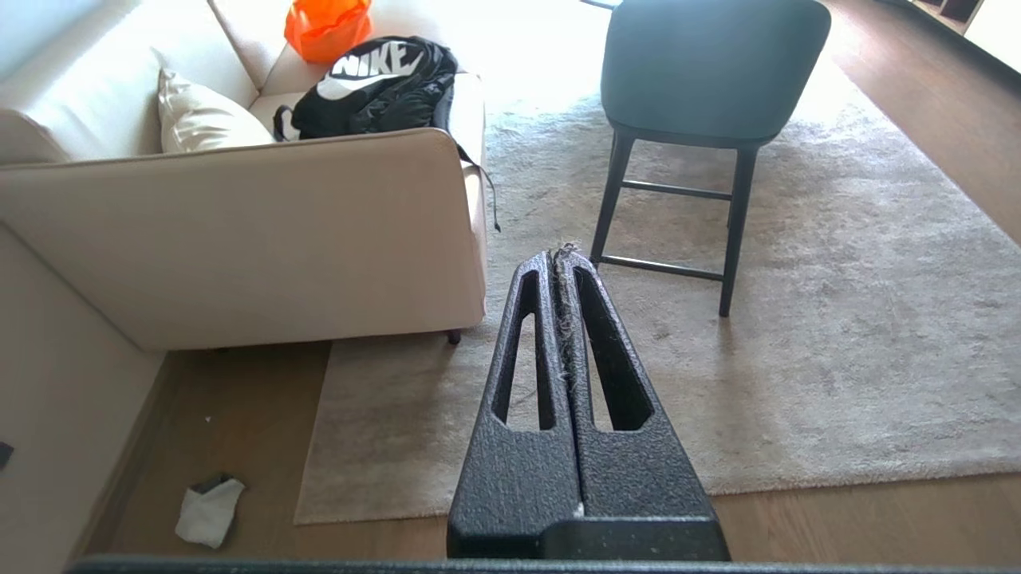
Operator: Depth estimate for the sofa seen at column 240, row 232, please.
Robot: Approximately 974 mm.
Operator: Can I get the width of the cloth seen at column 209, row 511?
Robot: It's about 113 mm across.
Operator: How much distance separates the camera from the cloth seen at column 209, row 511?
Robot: The depth is 1095 mm.
